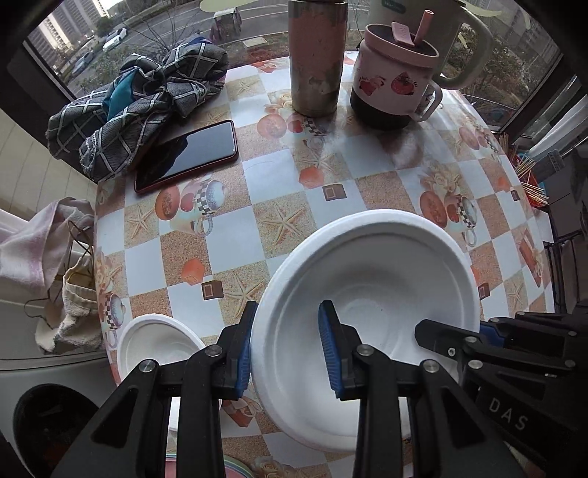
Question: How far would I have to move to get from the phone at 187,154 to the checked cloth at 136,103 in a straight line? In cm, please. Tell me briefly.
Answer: Somewhere around 12.0 cm.

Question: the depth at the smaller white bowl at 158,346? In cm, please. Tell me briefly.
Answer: Its depth is about 21.8 cm.

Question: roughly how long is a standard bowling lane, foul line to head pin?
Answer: about 18 m (60 ft)

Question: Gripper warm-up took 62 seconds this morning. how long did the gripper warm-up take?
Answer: It took 62 seconds.

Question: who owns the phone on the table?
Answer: Can't tell who owns it from a photo.

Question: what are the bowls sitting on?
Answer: a table with a checked, starfish-patterned cover

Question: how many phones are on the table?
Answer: one

